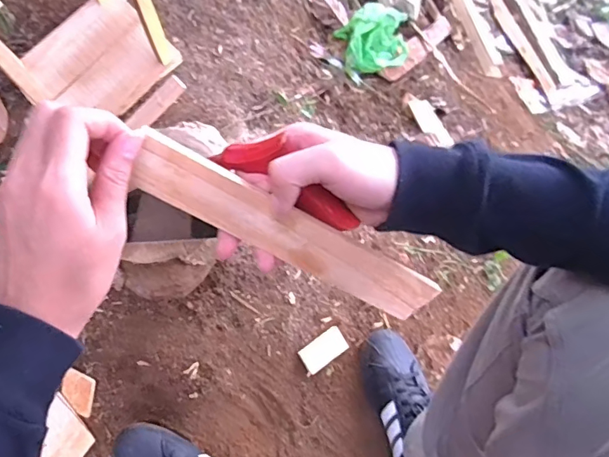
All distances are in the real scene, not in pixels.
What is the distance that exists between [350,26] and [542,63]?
0.62 meters

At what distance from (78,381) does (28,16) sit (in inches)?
25.68

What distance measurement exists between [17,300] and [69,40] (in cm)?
71.9

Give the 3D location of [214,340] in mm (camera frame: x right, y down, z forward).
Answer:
(-137, 165, 685)

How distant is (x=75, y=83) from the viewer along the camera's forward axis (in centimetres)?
76.4

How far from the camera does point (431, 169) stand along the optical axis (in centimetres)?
30.6

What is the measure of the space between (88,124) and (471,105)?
1058 millimetres

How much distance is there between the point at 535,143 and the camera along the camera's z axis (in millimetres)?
1197

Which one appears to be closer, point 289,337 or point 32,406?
point 32,406

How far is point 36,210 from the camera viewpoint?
0.23 meters

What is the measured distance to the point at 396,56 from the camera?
43.41 inches

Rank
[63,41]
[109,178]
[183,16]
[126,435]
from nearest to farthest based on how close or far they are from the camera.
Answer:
[109,178] → [126,435] → [63,41] → [183,16]

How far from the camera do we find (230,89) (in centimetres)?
84.5

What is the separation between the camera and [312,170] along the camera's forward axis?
28.6 centimetres

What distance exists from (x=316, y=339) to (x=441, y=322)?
0.811ft

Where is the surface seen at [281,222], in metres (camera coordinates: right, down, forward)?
(-0.018, -0.004, 0.324)

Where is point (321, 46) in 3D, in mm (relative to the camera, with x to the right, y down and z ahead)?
(28, -410, 1098)

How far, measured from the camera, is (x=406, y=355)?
0.77m

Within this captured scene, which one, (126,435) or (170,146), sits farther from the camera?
(126,435)

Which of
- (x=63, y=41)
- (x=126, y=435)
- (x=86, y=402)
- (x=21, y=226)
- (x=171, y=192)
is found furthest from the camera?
(x=63, y=41)

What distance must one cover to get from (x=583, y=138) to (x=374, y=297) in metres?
1.17

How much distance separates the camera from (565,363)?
15.00 inches

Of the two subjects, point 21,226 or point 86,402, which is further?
point 86,402
